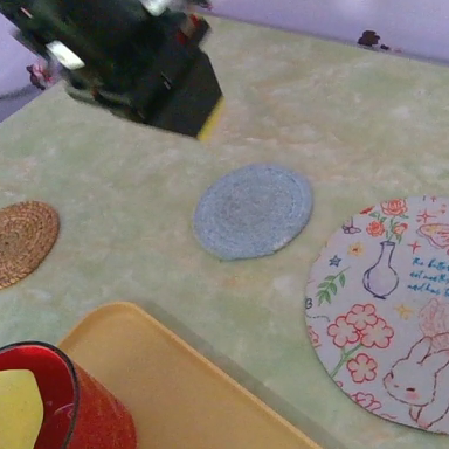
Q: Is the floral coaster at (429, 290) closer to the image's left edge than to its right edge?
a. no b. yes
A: a
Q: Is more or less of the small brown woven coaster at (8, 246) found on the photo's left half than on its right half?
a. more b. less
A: a
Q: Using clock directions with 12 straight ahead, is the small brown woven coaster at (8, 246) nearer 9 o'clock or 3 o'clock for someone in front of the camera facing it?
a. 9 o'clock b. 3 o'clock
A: b
